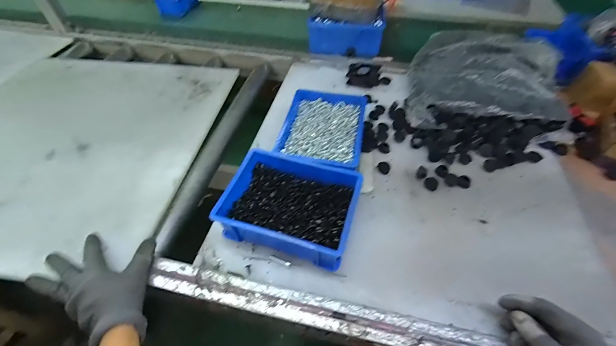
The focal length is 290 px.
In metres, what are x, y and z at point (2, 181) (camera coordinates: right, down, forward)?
(-0.554, 0.015, 0.518)

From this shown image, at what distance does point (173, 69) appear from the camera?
0.743m

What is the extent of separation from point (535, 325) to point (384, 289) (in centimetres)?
17.2

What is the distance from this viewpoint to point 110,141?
589mm

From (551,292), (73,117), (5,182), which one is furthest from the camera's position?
(73,117)

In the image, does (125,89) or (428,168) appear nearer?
(428,168)

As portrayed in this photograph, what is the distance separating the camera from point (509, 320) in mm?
353

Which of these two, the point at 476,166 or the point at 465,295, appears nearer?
the point at 465,295

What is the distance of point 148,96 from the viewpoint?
0.676 metres

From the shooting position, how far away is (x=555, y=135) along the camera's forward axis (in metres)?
0.560

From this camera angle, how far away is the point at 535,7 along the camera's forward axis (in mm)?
902

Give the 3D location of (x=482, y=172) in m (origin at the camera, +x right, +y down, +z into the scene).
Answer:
(0.321, -0.002, 0.526)

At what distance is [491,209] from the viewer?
48.4 centimetres

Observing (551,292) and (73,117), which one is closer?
(551,292)

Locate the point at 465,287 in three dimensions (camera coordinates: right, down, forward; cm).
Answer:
(22.3, 16.3, 40.5)

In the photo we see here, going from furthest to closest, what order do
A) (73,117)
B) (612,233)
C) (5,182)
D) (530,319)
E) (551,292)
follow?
(73,117) > (5,182) > (612,233) > (551,292) > (530,319)

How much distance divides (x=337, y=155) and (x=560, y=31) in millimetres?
629

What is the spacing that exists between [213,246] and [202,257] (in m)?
0.022

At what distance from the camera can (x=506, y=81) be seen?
572 millimetres

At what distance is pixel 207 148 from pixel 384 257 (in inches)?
16.10

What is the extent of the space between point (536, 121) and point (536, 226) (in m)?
0.223

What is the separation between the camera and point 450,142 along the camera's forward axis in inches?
21.77

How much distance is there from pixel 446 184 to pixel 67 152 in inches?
28.89
